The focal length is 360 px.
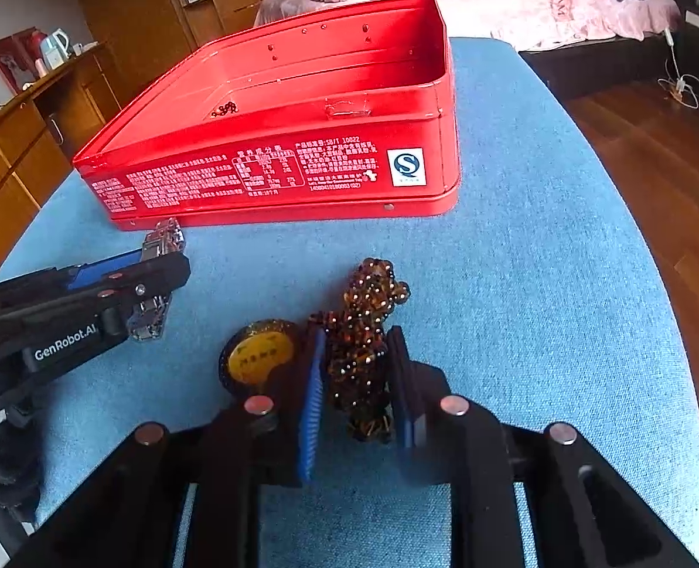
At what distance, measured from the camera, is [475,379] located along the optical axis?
0.389 feet

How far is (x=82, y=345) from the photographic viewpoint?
9.5 cm

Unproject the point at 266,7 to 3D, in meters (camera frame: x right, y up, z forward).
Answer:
(-0.477, 1.525, 1.534)

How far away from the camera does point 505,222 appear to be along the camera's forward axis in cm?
15.7

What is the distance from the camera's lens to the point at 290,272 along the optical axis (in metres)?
0.168

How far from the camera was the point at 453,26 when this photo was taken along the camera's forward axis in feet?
2.463

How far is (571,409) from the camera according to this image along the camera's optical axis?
0.102m

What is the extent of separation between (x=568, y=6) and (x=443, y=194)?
4.193ft

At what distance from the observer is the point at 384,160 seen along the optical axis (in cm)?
14.8

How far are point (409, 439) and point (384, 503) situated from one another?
46 mm

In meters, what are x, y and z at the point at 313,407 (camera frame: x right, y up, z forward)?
(-0.009, -0.031, 0.086)

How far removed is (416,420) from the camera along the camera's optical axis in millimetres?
75

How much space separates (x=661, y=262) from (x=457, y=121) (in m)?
0.787

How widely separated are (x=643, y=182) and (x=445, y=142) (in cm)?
106.5

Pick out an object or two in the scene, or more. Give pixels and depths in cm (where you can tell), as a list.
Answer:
- amber bead necklace (362, 330)
- watch (160, 242): 17.8 cm

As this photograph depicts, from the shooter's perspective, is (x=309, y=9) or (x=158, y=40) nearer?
(x=309, y=9)

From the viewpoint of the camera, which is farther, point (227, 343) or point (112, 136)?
point (112, 136)

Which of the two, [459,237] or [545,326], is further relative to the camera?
[459,237]
